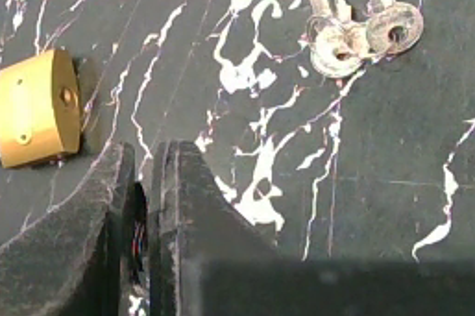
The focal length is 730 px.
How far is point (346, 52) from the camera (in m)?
0.255
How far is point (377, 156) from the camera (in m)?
0.246
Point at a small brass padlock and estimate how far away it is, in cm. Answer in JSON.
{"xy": [36, 91], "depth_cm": 32.2}
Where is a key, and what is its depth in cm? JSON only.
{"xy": [394, 28], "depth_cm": 24.8}
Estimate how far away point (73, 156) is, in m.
0.328
